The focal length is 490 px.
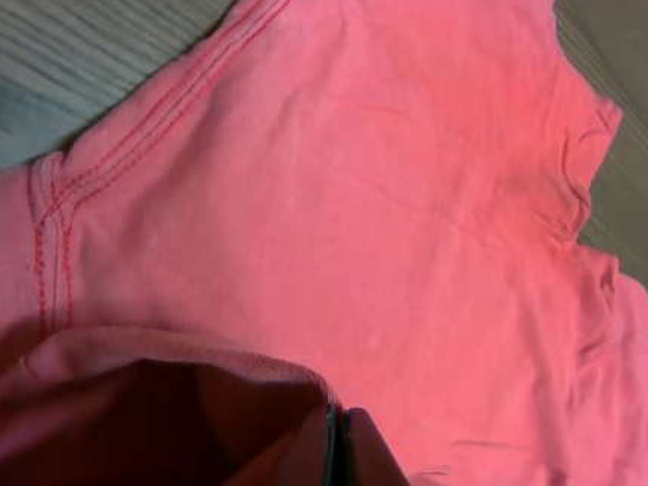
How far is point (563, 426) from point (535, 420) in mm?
23

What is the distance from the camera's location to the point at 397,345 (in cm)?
22.6

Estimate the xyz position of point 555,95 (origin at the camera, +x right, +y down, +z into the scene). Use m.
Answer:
(0.157, -0.100, 0.326)

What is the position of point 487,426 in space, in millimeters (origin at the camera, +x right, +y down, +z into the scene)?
(91, 102, 266)

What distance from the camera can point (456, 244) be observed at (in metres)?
0.26

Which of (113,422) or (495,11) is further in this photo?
(495,11)

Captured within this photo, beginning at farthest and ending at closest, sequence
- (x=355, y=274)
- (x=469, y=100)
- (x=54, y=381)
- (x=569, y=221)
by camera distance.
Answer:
(x=569, y=221)
(x=469, y=100)
(x=355, y=274)
(x=54, y=381)

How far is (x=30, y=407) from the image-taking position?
0.428 ft

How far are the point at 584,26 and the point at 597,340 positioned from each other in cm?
23.6

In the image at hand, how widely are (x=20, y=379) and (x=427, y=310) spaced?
0.565 feet

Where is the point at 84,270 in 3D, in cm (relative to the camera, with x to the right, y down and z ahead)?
(-7.0, 0.8, 14.6)

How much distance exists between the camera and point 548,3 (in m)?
0.33

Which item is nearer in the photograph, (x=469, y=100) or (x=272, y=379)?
(x=272, y=379)

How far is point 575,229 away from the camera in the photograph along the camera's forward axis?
0.32 m

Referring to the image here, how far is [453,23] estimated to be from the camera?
0.27 meters

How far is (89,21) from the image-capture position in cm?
15.3

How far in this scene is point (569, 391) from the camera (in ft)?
1.05

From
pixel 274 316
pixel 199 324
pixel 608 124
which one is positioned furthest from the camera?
pixel 608 124

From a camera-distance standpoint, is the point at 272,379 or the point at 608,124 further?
the point at 608,124

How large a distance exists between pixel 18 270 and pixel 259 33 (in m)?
0.12

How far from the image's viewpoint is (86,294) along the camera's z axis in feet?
0.48

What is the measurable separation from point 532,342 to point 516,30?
0.642 ft

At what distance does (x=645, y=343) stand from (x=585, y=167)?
167mm
